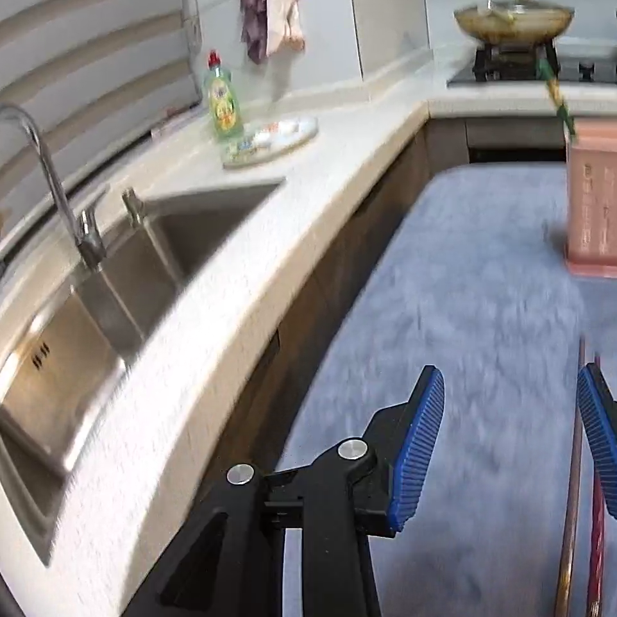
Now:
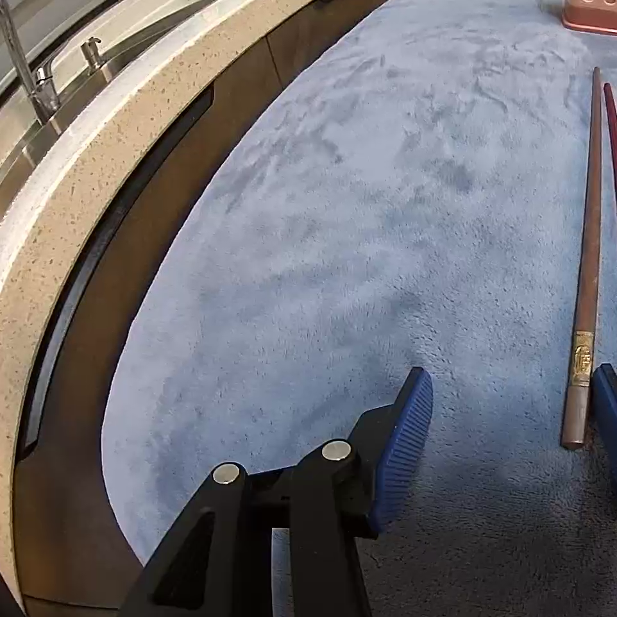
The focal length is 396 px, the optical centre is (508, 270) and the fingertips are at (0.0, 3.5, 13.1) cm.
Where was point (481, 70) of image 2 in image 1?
[500, 342]
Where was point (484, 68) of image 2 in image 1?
[502, 340]
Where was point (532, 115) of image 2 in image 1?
[539, 397]
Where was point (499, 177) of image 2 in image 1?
[517, 463]
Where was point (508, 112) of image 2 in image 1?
[522, 395]
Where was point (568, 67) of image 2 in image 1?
[567, 334]
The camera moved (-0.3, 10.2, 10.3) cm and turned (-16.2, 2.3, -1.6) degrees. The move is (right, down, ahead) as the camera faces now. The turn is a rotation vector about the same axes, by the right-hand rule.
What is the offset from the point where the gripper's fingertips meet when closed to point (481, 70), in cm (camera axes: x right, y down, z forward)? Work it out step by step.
Match in image 1: (500, 342)
Lens distortion: too large to triangulate
Depth ~ 24.6 cm
Right of the camera ~ -1.8 cm
Down from the camera ~ -13.7 cm
Offset = (right, down, depth) - fingertips = (-1.8, -13.7, 24.6) - (0.0, 3.5, 13.1) = (-1.8, -17.2, 11.5) cm
Is that point where the fingertips would close? no
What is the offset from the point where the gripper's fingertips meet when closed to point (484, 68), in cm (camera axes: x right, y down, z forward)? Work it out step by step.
Match in image 1: (502, 340)
Lens distortion: too large to triangulate
Depth ~ 24.8 cm
Right of the camera ~ -1.7 cm
Down from the camera ~ -14.0 cm
Offset = (right, down, depth) - fingertips = (-1.7, -14.0, 24.8) - (0.0, 3.5, 13.1) = (-1.7, -17.5, 11.7) cm
Is that point where the fingertips would close? no
